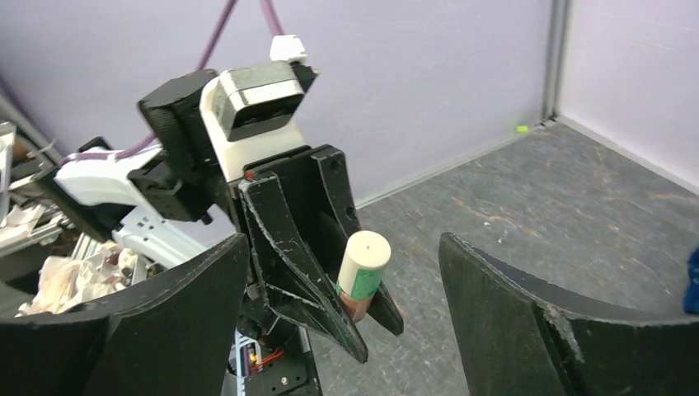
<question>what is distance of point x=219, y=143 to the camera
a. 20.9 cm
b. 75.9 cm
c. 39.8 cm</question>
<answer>a</answer>
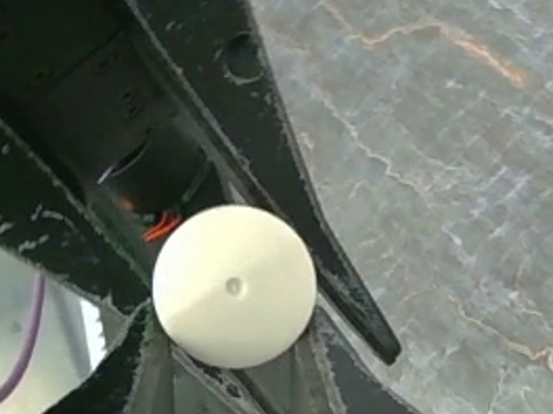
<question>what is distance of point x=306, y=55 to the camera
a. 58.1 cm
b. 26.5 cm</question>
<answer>a</answer>
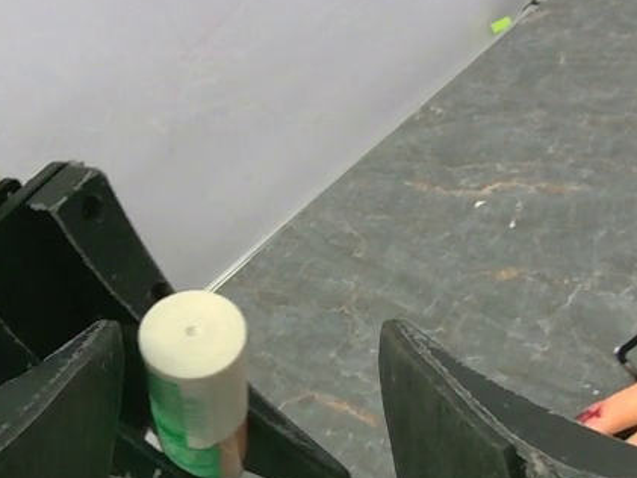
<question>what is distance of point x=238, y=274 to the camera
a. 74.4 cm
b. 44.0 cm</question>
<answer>a</answer>
